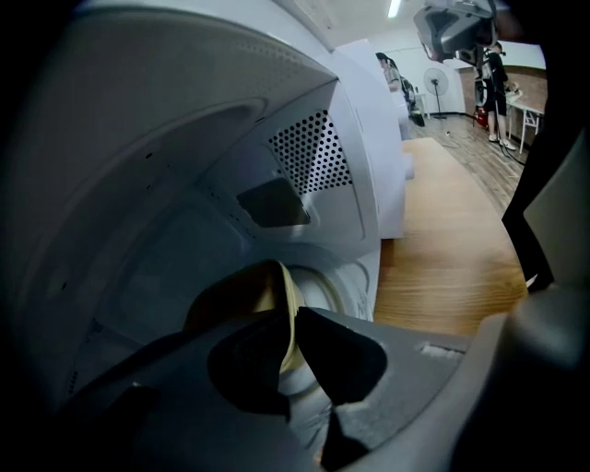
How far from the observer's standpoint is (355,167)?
3.85 inches

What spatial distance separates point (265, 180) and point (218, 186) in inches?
3.73

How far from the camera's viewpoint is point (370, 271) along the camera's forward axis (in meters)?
0.151

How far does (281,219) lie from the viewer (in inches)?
7.47

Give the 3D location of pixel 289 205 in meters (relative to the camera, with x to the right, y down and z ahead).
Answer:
(-0.007, -0.037, 0.162)

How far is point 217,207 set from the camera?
239 millimetres

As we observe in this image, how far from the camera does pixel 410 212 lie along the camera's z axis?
0.213 meters

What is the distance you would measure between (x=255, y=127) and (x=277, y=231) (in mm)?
147

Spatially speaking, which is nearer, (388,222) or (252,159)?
(252,159)

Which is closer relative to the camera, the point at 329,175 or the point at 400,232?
the point at 329,175

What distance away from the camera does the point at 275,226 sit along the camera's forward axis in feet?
0.684

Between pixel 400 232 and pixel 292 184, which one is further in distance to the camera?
pixel 400 232

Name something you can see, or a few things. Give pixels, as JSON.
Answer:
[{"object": "cream-yellow container", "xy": [272, 286]}]

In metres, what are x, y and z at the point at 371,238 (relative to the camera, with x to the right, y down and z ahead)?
(0.087, 0.002, 0.146)

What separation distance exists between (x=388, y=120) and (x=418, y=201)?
20.9cm

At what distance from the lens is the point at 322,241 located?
0.184m

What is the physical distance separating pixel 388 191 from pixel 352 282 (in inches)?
4.44

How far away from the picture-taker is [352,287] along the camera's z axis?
0.144 meters
